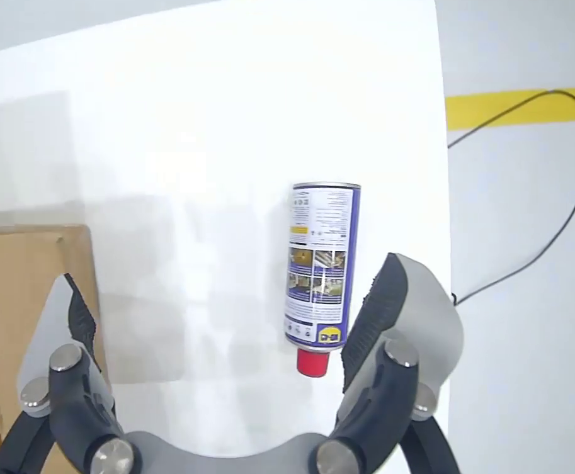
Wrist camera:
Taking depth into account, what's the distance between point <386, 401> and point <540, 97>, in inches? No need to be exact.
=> 48
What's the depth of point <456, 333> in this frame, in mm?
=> 89
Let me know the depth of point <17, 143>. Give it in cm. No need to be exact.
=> 31
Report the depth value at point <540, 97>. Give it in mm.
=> 958
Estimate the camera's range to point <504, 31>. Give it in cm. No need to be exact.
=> 95
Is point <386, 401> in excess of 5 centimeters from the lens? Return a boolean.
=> True
